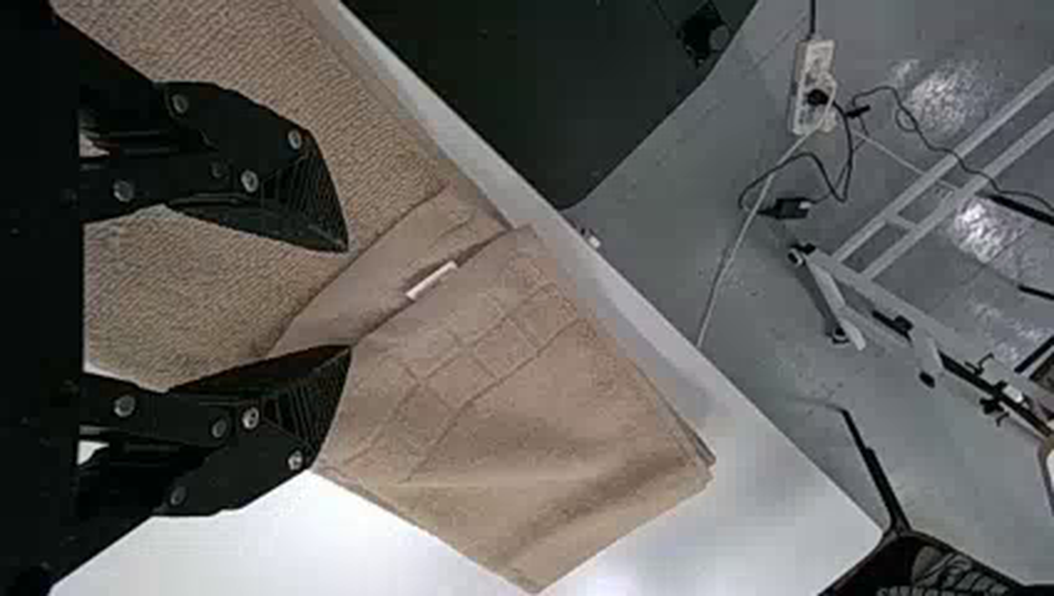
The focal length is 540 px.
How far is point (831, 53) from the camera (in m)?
1.177
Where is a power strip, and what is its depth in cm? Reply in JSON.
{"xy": [814, 55], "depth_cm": 117.0}
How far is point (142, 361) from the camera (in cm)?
24.1
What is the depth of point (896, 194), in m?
1.519
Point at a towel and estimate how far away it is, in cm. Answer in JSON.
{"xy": [510, 438], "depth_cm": 34.2}
